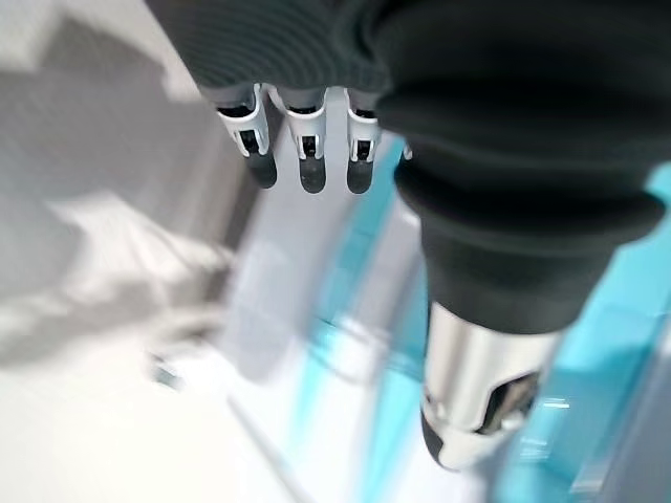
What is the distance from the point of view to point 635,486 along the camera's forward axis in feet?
0.583

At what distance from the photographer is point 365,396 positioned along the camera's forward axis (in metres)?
0.316

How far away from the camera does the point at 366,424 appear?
31.0 cm

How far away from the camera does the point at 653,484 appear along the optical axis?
0.171 meters
